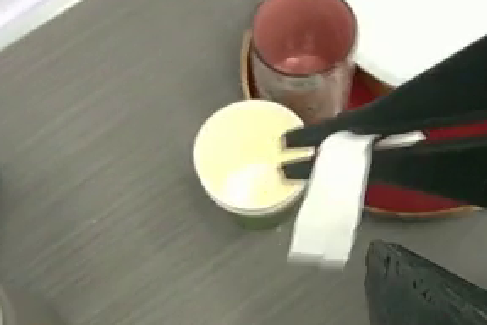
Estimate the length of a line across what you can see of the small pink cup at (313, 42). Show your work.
Real span ~ 8.0 cm
Edges: (253, 37), (354, 46)
Apparent span = sqrt((354 - 253)**2 + (46 - 37)**2) = 101 px
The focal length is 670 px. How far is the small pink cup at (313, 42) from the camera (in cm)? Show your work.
Distance from the camera = focal length * real span / apparent span = 670 * 8.0 / 101 = 53.1 cm
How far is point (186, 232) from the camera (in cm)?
61.8
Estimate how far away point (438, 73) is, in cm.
16.2
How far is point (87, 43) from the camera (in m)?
0.71
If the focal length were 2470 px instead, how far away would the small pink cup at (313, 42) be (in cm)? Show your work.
Distance from the camera = focal length * real span / apparent span = 2470 * 8.0 / 101 = 195.6 cm
